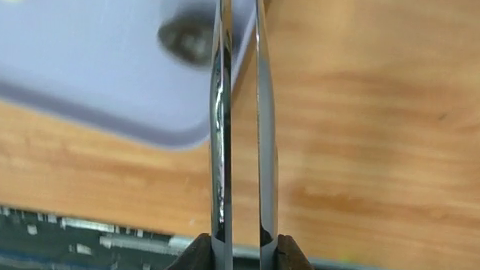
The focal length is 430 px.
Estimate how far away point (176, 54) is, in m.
0.213
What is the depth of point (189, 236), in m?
0.347
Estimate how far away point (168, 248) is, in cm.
36.1
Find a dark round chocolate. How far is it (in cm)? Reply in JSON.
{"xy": [189, 37], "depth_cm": 20.7}
